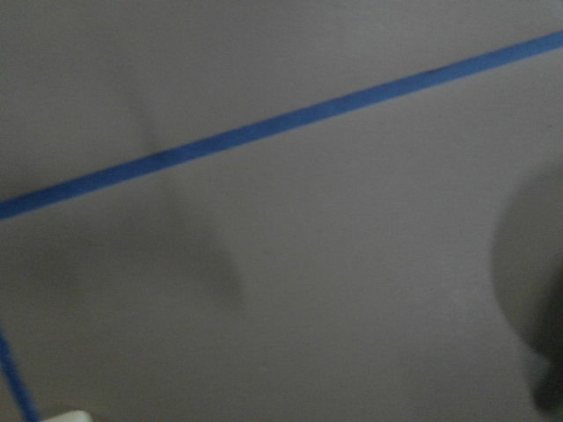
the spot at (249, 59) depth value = 24.6 centimeters
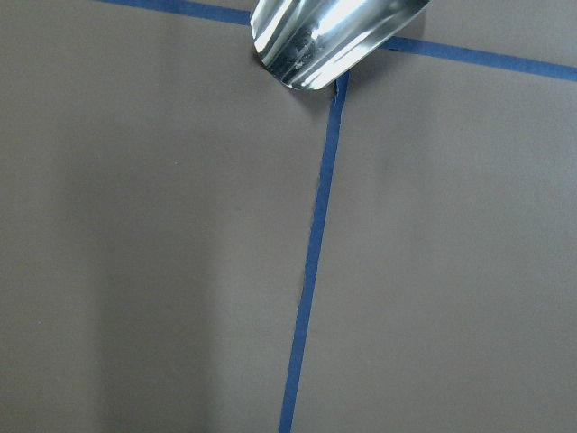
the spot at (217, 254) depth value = 32.4 centimeters
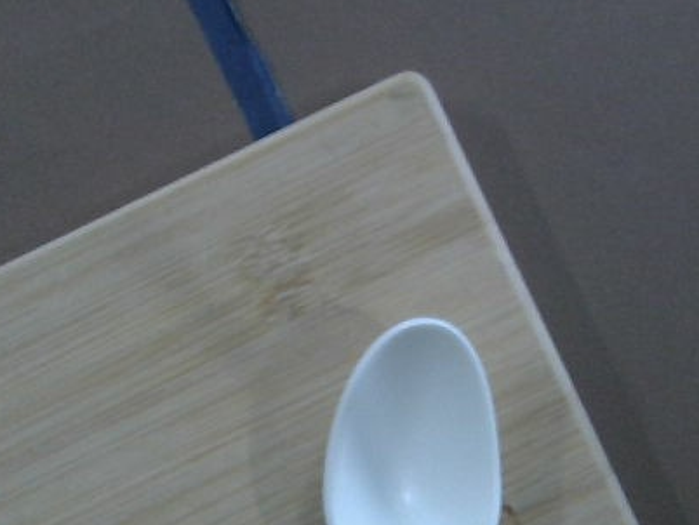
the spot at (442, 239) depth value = 17.0 centimeters
